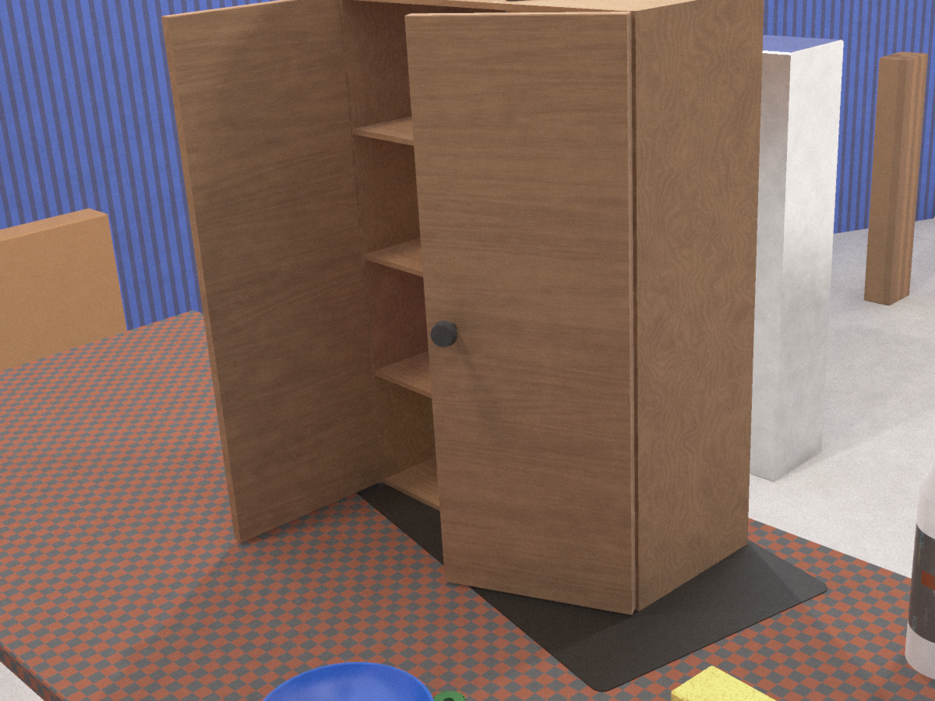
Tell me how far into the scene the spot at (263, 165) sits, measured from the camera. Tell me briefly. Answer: Depth: 1.4 meters.
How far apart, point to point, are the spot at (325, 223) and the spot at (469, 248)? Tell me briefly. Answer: Roughly 0.3 meters.
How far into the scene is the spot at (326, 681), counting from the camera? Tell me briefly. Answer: Roughly 1.2 meters from the viewpoint.
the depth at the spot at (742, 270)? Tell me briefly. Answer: Depth: 1.3 meters.
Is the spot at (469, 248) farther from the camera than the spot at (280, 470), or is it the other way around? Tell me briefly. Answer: It's the spot at (280, 470).
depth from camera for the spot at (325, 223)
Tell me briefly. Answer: It's about 1.5 meters away.
